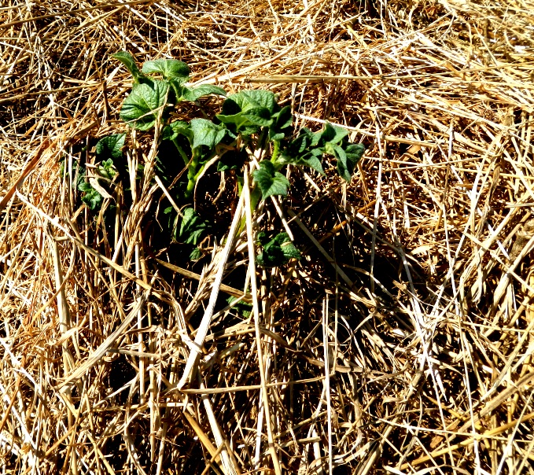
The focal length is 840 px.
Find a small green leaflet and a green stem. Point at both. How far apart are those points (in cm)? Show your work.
Small green leaflet: at (249, 108), depth ≈ 67.5 cm
Green stem: at (192, 175), depth ≈ 71.4 cm
Offset in the image plane ≈ 7.1 cm
Depth offset = 71.4 - 67.5 = 3.9 cm
Total distance = √(offset in the image plane² + depth offset²) = √(7.1² + 3.9²) = 8.1 cm
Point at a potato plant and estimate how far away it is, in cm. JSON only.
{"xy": [220, 146], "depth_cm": 69.2}
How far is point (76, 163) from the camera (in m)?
0.735
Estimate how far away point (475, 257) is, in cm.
72.9
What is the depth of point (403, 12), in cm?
89.6
